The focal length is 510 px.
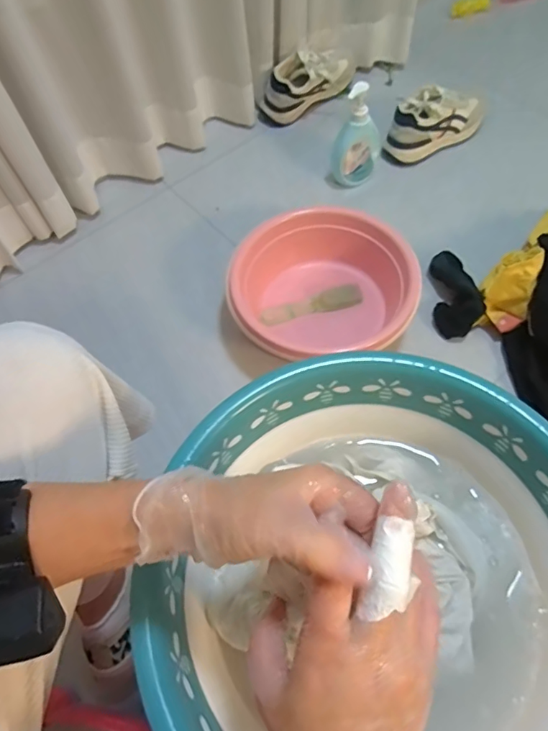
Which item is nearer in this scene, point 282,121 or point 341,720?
point 341,720

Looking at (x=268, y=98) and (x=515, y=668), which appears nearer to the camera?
(x=515, y=668)

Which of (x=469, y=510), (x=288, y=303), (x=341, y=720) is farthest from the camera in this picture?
(x=288, y=303)

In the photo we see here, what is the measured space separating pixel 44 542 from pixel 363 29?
1.396 metres

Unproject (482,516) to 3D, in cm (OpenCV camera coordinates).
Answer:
(19.8, 14.3, 48.2)

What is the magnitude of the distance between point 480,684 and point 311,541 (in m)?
0.294

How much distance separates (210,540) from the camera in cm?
26.5

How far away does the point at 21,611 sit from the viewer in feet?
0.819

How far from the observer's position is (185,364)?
0.942 meters

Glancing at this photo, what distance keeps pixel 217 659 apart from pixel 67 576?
21.6cm

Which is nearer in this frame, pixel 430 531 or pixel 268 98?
pixel 430 531

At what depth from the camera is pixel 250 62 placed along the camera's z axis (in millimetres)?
1164

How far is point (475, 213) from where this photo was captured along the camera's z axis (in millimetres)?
1099

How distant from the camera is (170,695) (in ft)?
1.131

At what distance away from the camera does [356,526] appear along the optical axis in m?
0.277

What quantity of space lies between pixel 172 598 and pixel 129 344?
0.626 metres

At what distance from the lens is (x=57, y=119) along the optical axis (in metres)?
0.954

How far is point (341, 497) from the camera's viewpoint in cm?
28.1

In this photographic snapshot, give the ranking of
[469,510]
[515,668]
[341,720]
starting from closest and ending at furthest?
[341,720] → [515,668] → [469,510]

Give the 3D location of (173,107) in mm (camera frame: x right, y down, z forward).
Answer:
(-226, -582, 1145)

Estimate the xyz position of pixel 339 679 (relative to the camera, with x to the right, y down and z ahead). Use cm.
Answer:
(3.2, 15.4, 24.9)

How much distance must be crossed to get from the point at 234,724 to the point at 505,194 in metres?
1.117

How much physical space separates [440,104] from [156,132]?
630 millimetres
